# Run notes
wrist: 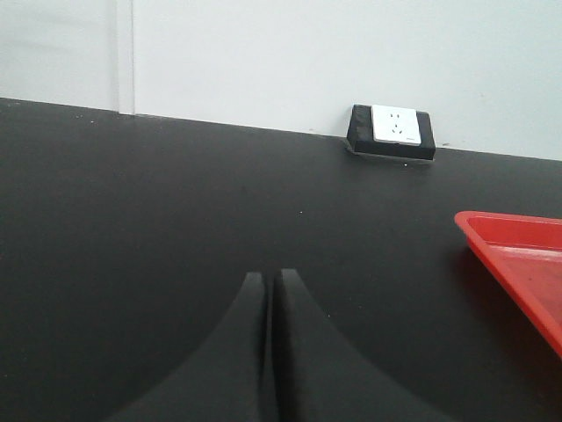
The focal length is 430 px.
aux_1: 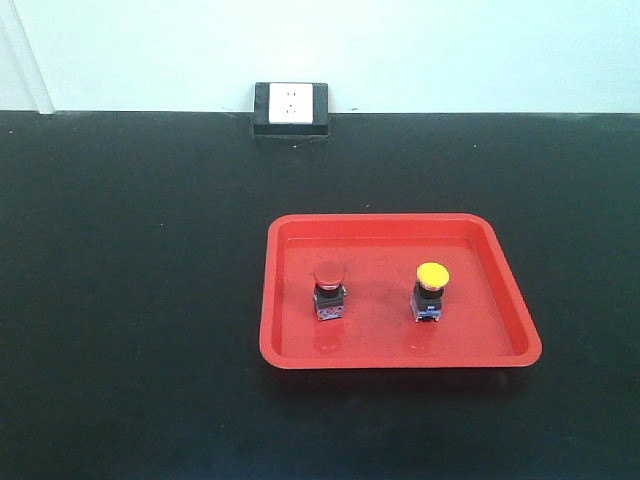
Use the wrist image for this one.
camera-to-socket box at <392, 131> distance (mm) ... 804
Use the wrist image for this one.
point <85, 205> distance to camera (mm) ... 505
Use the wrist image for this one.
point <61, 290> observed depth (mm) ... 368
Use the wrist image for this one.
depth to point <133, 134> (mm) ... 750
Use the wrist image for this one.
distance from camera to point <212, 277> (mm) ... 408
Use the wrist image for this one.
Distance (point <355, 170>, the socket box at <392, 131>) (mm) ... 149
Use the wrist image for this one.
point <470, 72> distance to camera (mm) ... 834
